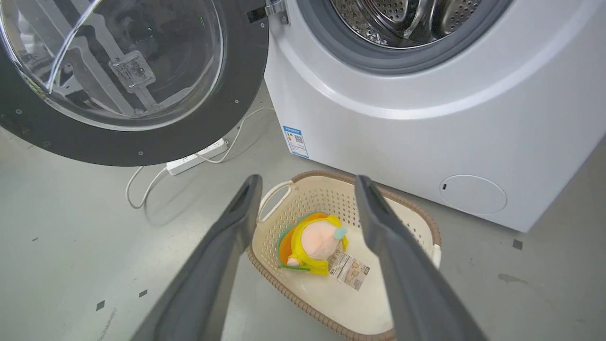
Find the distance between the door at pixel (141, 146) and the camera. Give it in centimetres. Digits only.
44.3
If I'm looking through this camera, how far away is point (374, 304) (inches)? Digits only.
17.0
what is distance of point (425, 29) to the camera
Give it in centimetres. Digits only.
64.9
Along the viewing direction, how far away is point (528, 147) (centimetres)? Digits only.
33.3
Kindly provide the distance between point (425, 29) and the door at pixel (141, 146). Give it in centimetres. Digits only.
77.7
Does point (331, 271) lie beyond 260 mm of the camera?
yes
